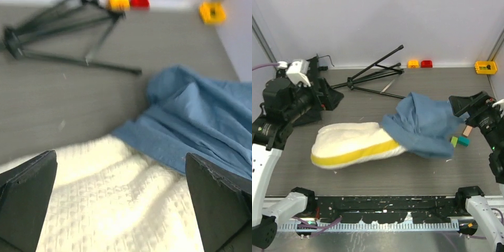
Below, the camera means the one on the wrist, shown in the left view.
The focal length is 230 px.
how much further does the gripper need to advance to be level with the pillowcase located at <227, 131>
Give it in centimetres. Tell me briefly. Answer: Looks like 14.4 cm.
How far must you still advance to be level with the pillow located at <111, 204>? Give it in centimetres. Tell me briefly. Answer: Roughly 3.5 cm.
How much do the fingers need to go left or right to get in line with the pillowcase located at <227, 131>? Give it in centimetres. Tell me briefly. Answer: About 16.7 cm right, I think.
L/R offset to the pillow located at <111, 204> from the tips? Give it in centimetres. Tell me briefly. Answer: It comes to 1.4 cm left.
